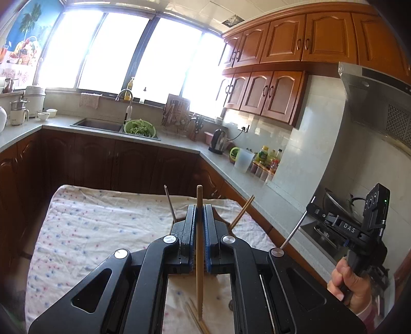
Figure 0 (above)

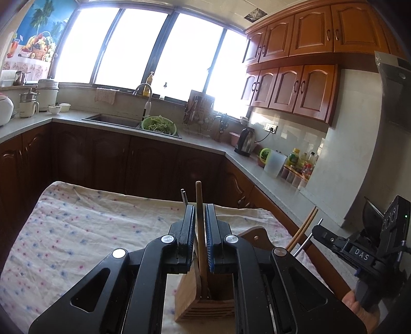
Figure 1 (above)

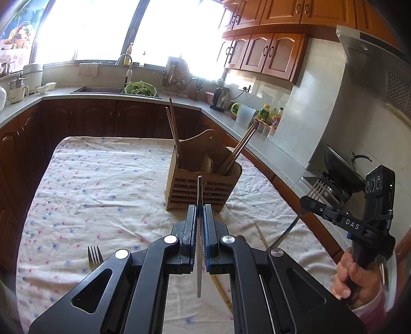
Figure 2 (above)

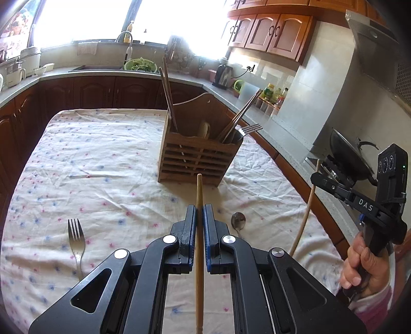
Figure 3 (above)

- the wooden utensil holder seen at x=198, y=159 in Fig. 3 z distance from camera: 30.5 cm
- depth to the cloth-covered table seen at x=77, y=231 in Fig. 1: 25.2 cm
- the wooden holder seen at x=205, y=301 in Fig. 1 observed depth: 13.0 cm
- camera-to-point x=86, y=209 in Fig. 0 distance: 40.3 cm
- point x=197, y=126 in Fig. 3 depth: 32.2 cm
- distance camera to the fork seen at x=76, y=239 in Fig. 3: 17.1 cm
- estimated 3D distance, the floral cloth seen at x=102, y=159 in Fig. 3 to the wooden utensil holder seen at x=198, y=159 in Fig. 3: 21.7 cm
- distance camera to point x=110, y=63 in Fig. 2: 119.5 cm
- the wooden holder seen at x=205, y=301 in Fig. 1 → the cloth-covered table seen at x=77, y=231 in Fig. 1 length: 30.0 cm
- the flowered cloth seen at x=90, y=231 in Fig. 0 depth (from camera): 34.0 cm
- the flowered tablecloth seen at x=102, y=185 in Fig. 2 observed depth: 34.7 cm
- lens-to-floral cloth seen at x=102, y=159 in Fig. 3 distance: 31.5 cm
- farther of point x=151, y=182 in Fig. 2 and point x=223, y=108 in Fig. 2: point x=223, y=108 in Fig. 2
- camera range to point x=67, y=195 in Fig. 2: 27.5 cm
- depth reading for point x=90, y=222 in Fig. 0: 37.1 cm
